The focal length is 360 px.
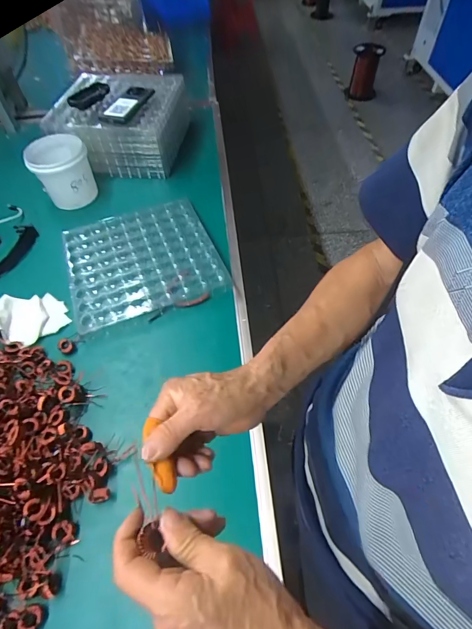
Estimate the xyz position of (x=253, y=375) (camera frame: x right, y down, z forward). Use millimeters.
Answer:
(16, 55, 326)

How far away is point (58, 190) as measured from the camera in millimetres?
801

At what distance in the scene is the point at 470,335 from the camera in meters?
0.185

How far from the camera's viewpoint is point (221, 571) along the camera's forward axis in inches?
8.99

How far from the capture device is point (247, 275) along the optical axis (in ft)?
5.514

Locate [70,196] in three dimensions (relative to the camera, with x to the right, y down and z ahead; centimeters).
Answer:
(-37.3, -26.7, 81.4)

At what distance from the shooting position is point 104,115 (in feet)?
2.691

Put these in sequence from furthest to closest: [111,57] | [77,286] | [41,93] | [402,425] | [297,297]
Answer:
[297,297] → [41,93] → [111,57] → [77,286] → [402,425]

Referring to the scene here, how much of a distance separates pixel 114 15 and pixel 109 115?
60.0 cm

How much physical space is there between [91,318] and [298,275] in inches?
45.75

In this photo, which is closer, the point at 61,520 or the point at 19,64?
the point at 61,520

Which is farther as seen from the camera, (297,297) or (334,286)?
(297,297)

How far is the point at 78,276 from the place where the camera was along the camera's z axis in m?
0.699

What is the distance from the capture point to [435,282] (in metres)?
0.223

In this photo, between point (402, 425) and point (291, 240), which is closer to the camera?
point (402, 425)

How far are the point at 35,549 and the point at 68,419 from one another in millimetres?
169

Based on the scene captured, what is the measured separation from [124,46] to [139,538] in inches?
49.25

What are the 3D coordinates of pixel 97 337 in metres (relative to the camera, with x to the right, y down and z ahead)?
(-0.243, 0.040, 0.630)

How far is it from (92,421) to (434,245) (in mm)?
517

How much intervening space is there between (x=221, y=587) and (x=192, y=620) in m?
0.023

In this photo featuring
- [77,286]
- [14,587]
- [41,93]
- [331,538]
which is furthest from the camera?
[41,93]

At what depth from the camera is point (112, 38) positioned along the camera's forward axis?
1.056 m

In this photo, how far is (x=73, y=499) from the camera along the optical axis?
484mm
